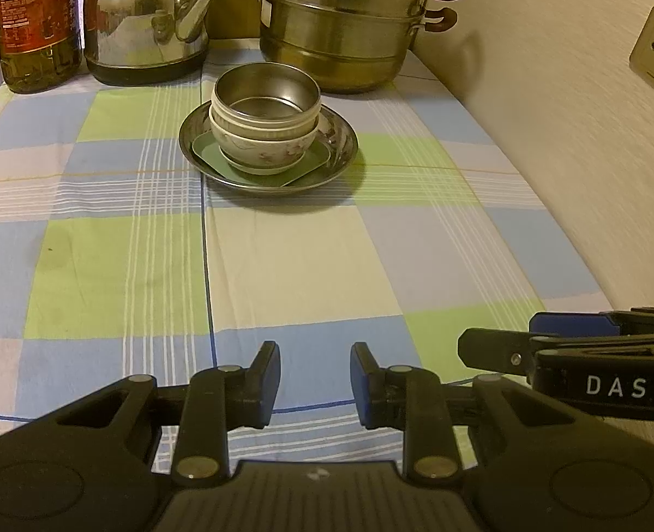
**Question:** Estimate depth: the checked cloth at (273, 261). Tell me briefly.
**Answer:** Maybe 39.1 centimetres.

**Question:** Report the depth value at the steel kettle at (148, 16). Tell me briefly.
**Answer:** 48.8 centimetres, roughly.

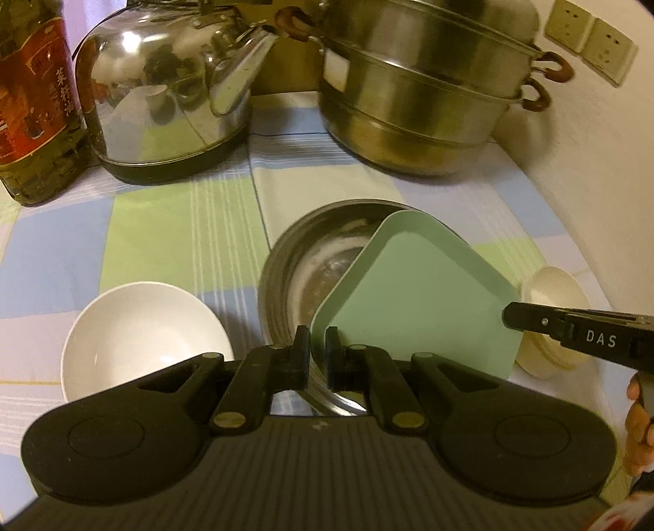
**Question:** Estimate depth: the round steel basin at (302, 277). Tell me briefly.
**Answer:** Maybe 25.7 centimetres.

**Question:** Report the depth value at the pale green square plate at (413, 302). Tell me briefly.
**Answer:** 18.7 centimetres, roughly.

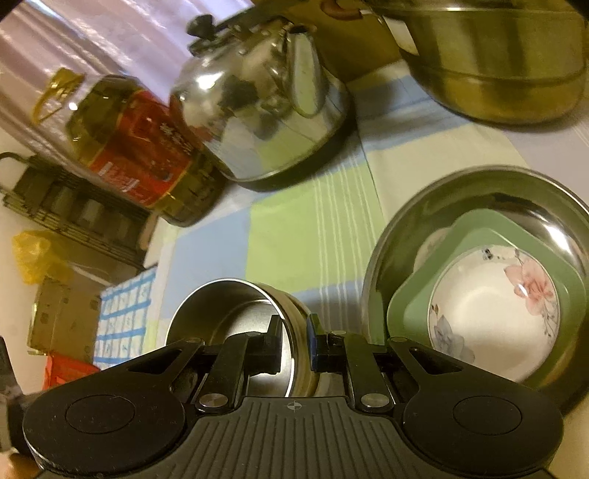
**Question:** Estimate depth: the white flowered bowl at (493, 313). Tell me briefly.
**Answer:** Maybe 16.4 centimetres.

**Question:** Report the depth value at the green square dish at (475, 235). Tell me briefly.
**Answer:** 19.4 centimetres, roughly.

